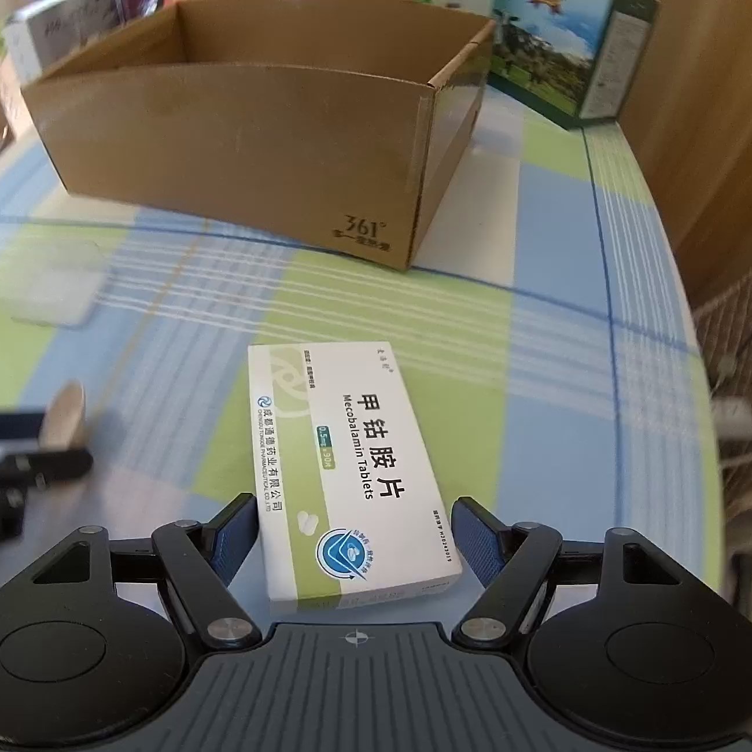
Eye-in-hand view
Out of the white-and-green Mecobalamin tablet box seen at (355, 523) and the cardboard box seen at (323, 124), closest to the camera is the white-and-green Mecobalamin tablet box.
To fit around the white-and-green Mecobalamin tablet box seen at (355, 523), the fingers should spread 5.9 cm.
